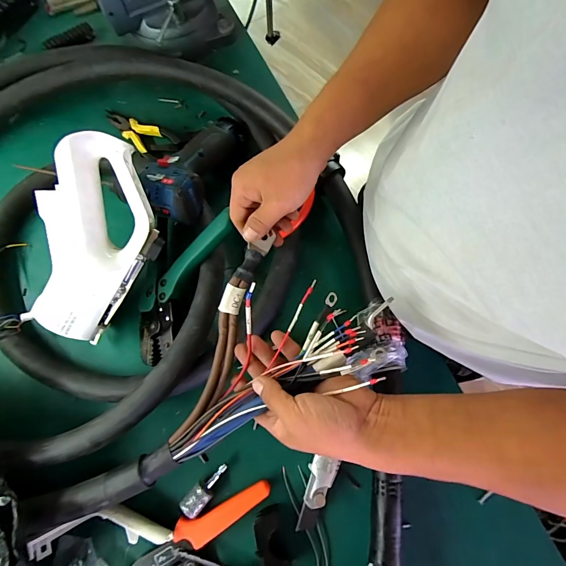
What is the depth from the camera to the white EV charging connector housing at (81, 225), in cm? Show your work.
Edges: (110, 134), (85, 341)
Real size across the line of sight ≈ 24.3 cm
Size in pixels = √((110 − 85)² + (341 − 134)²) = 209 px
Focal length ≈ 340 px
Depth = focal length × real size / size in pixels = 340 × 24.3 / 209 = 39.5 cm
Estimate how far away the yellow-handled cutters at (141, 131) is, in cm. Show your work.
Edges: (106, 113), (180, 144)
Real size across the line of sight ≈ 12.5 cm
Size in pixels = √((180 − 106)² + (144 − 113)²) = 80 px
Depth = focal length × real size / size in pixels = 340 × 12.5 / 80 = 53.1 cm
